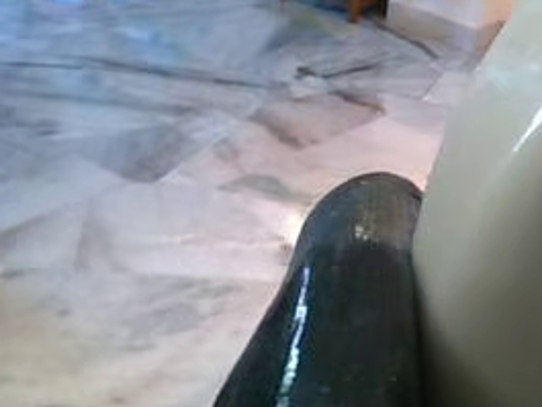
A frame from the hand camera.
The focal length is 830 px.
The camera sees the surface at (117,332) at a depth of 122.5 centimetres.
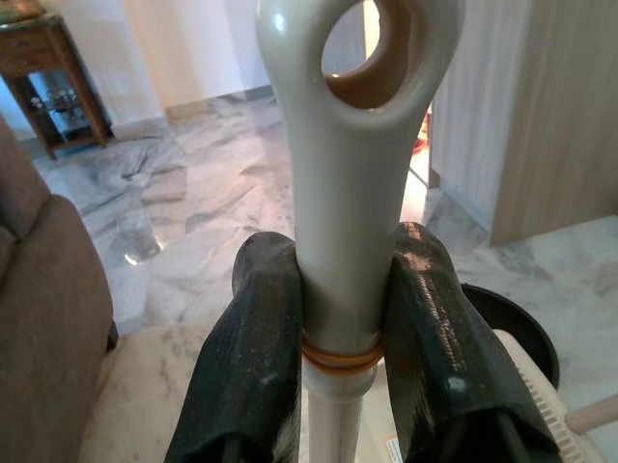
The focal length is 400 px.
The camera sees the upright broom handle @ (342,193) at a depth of 6.9 centimetres.
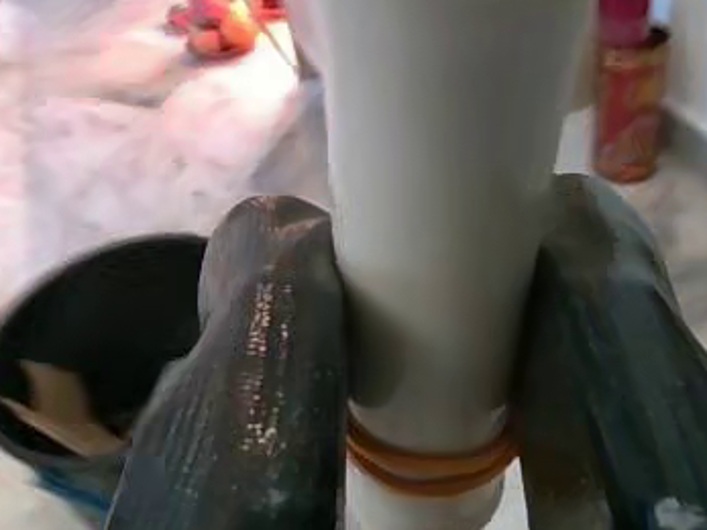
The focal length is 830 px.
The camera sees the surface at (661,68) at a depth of 114.3 centimetres.
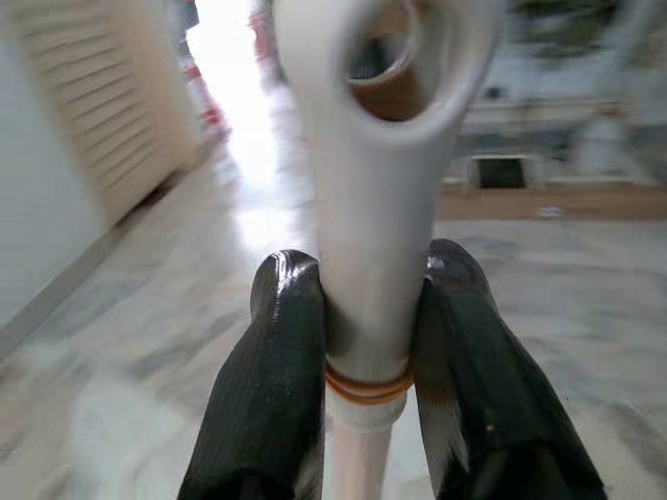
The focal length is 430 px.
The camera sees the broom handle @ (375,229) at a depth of 6.9 centimetres.
